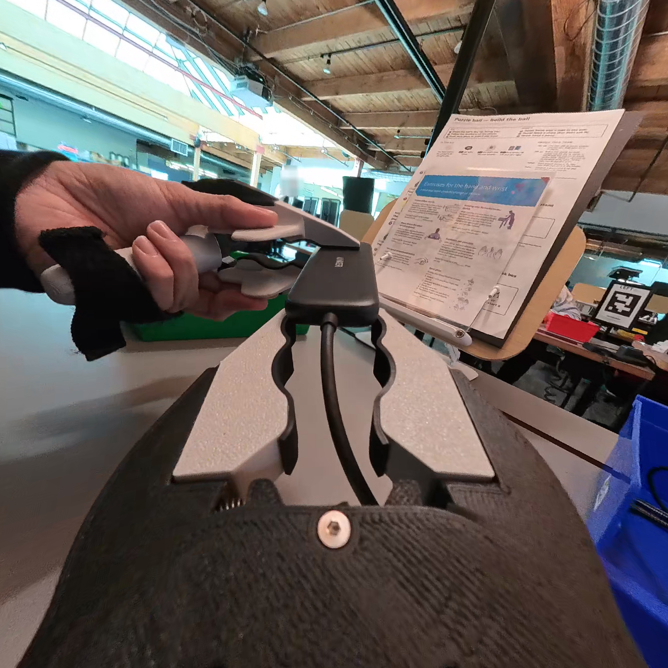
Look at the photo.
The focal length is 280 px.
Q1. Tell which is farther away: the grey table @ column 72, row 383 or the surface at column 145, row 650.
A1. the grey table @ column 72, row 383

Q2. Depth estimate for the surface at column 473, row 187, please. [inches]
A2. around 19.4in

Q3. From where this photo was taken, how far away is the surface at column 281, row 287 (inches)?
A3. around 7.2in

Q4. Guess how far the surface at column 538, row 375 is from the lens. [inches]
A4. around 124.2in

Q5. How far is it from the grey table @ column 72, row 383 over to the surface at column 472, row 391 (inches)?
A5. around 13.2in

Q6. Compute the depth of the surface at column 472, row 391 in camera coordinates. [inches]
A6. around 3.3in

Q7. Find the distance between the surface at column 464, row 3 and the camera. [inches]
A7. around 105.5in

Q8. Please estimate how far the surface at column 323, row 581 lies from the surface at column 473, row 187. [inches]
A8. around 23.3in

